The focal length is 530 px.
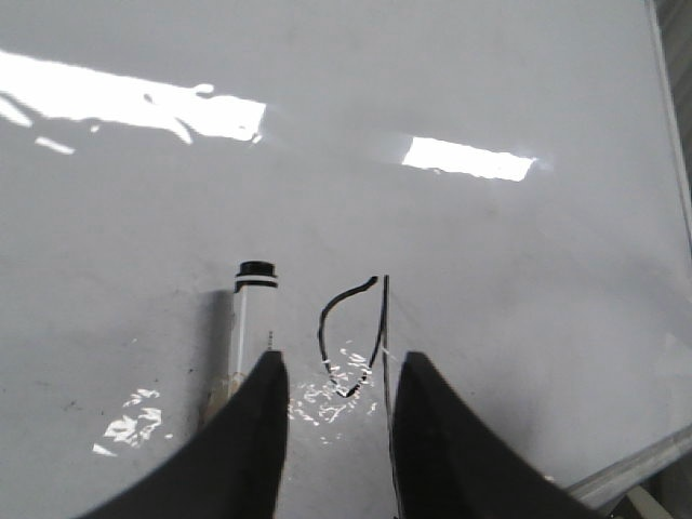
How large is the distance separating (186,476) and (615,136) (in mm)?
501

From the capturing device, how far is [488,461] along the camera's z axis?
7.4 centimetres

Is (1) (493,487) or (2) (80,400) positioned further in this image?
(2) (80,400)

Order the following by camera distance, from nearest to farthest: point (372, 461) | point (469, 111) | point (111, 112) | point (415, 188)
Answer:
point (111, 112)
point (372, 461)
point (415, 188)
point (469, 111)

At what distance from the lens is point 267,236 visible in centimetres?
22.4

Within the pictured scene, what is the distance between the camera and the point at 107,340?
0.177 meters

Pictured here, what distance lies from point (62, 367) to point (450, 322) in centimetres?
18.9

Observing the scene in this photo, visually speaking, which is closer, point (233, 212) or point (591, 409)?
point (233, 212)

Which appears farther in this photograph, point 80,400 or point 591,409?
point 591,409

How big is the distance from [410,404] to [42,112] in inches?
6.06

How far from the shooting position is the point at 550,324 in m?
0.356

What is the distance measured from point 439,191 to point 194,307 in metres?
0.160

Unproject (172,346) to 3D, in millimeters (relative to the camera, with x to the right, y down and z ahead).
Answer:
(-62, 39, 190)

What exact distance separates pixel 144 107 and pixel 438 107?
0.581 feet

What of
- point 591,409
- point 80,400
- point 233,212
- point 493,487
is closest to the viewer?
point 493,487

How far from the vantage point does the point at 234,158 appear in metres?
0.220

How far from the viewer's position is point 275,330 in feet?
0.717

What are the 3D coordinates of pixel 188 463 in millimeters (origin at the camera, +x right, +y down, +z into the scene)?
(-21, 30, 72)

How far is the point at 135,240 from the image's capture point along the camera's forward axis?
0.618 ft

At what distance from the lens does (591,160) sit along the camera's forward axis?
440mm

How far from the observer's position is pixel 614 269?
434 mm

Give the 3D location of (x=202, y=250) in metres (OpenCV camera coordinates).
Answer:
(-0.055, 0.005, 0.204)

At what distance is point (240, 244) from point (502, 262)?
0.597ft
